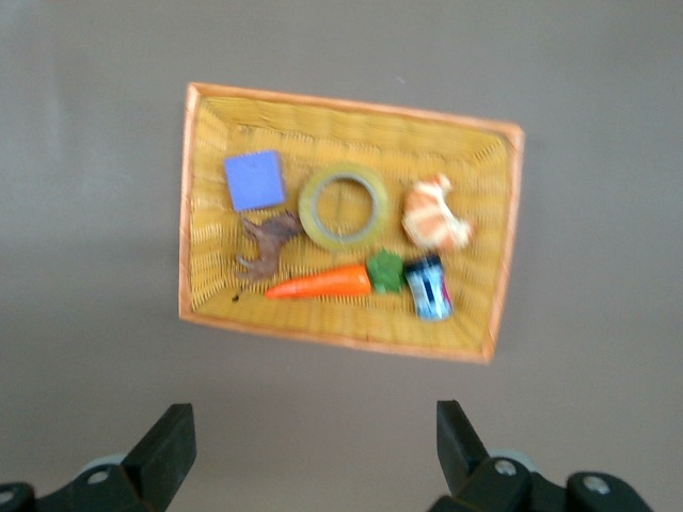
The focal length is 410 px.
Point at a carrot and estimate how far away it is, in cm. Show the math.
Location: (349, 280)
Edges: (277, 284), (369, 279)
Apparent span = √((369 - 277)² + (284 - 279)²) = 92 px
True span ≈ 12.4 cm
Distance = focal length · true span / apparent span = 410 · 12.4 / 92 = 55.3 cm
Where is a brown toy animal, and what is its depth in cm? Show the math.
Location: (281, 228)
Edges: (269, 219), (269, 276)
Apparent span = 276 - 219 = 57 px
True span ≈ 7.8 cm
Distance = focal length · true span / apparent span = 410 · 7.8 / 57 = 56.1 cm
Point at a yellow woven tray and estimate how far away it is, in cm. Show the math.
Location: (409, 144)
Edges: (181, 203), (513, 244)
Apparent span = √((513 - 181)² + (244 - 203)²) = 335 px
True span ≈ 39.7 cm
Distance = focal length · true span / apparent span = 410 · 39.7 / 335 = 48.6 cm
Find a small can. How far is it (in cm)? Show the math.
Location: (430, 296)
Edges: (420, 259), (439, 319)
Apparent span = √((439 - 420)² + (319 - 259)²) = 63 px
True span ≈ 7.8 cm
Distance = focal length · true span / apparent span = 410 · 7.8 / 63 = 50.8 cm
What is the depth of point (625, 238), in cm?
54.5
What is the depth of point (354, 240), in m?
0.537
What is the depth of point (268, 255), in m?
0.540
